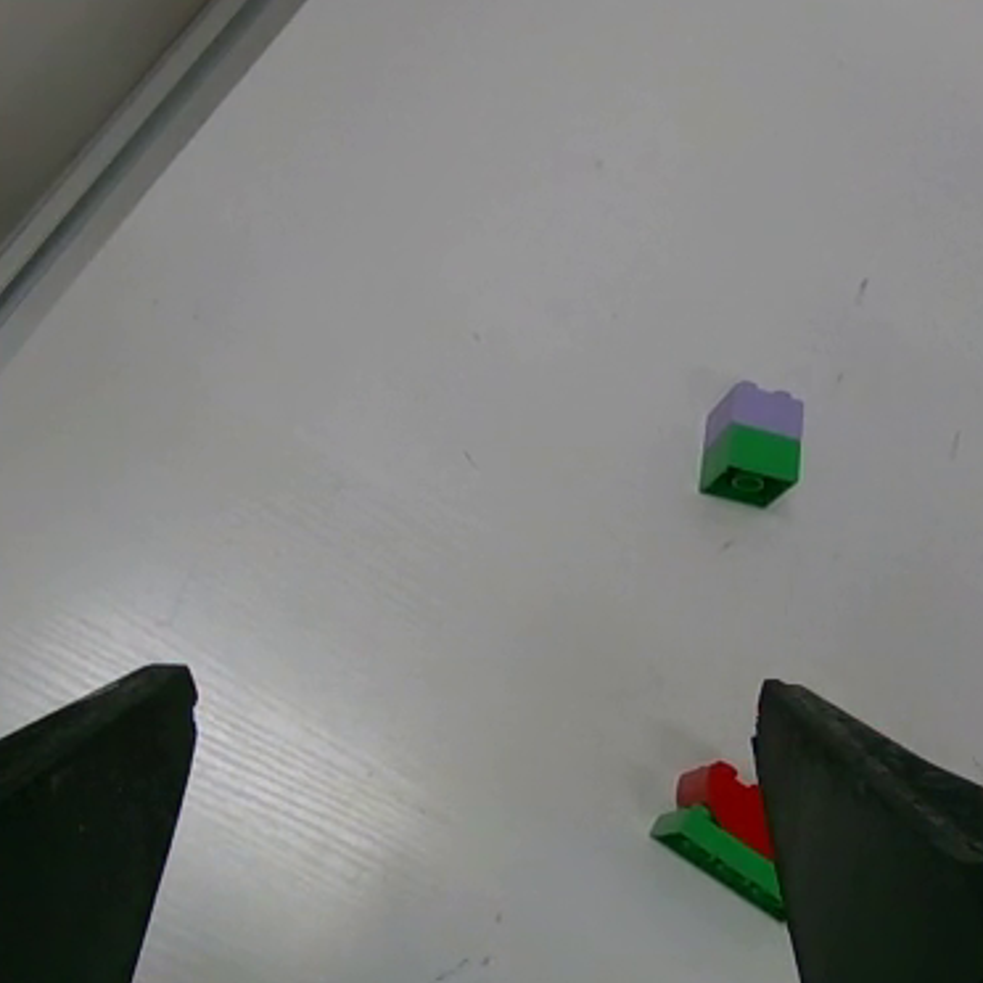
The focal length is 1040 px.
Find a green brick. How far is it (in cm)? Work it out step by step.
Pixel: (749, 466)
Endpoints: (703, 454), (795, 477)
Apparent span = √((795 - 703)² + (477 - 454)²) = 95 px
Actual span ≈ 4.0 cm
Distance = focal length · actual span / apparent span = 1040 · 4.0 / 95 = 43.8 cm
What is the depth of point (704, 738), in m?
0.418
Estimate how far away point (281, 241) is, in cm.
44.1
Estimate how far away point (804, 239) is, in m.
0.501
